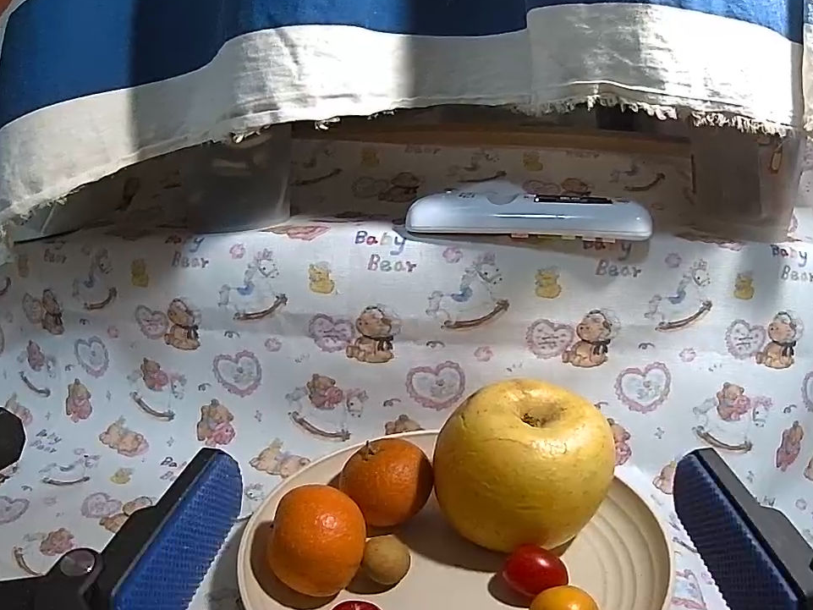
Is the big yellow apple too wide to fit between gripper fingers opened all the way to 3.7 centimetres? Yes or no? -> yes
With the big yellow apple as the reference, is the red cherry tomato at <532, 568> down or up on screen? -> down
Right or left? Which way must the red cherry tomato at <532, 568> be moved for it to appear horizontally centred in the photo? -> left
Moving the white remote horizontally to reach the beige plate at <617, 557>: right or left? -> right
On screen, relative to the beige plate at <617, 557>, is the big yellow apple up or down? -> up
